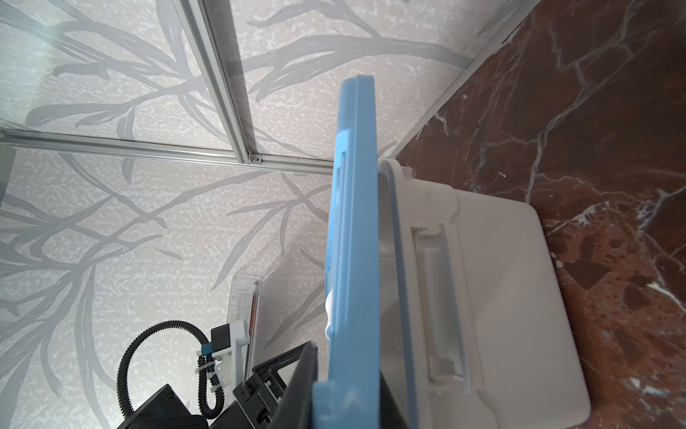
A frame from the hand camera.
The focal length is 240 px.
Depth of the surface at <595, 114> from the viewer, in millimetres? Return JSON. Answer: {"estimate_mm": 205}
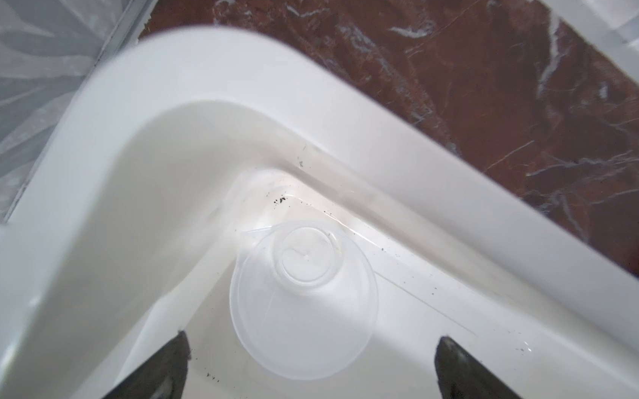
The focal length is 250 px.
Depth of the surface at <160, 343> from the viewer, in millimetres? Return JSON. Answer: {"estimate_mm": 216}
